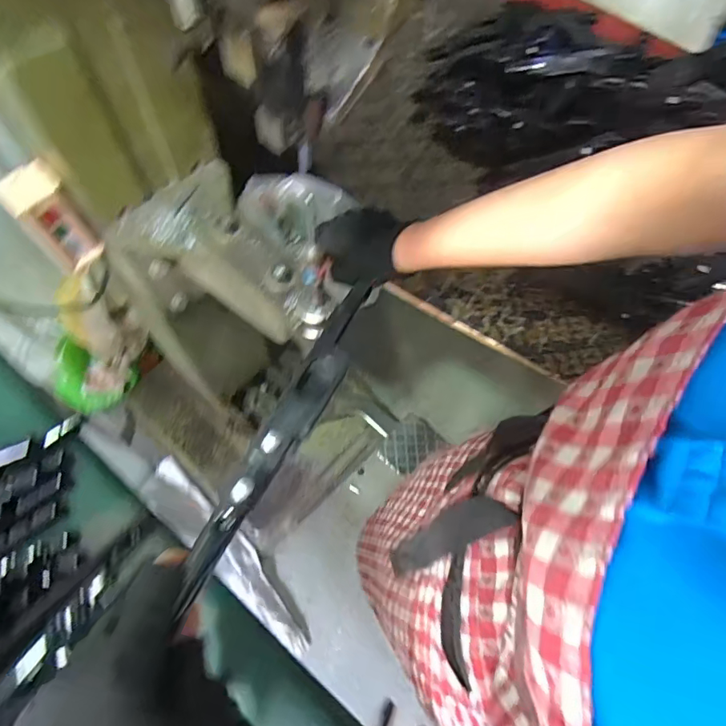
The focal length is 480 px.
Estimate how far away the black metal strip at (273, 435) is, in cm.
28.5
